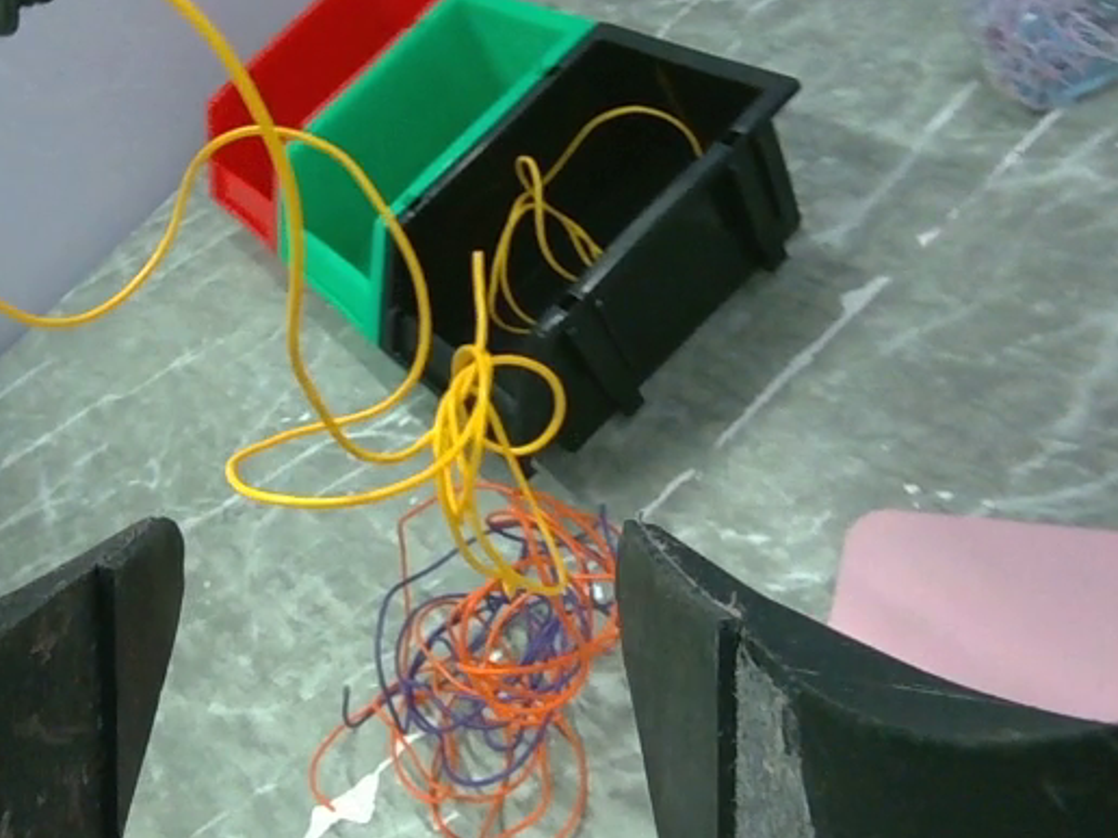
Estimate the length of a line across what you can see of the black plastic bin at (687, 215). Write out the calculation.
Physical size ~ 12.9 cm
Edge pixels: (501, 122), (701, 321)
Size in pixels = sqrt((701 - 501)**2 + (321 - 122)**2) = 282 px
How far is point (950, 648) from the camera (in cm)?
29.5
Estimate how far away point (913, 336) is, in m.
0.363
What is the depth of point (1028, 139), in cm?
38.5
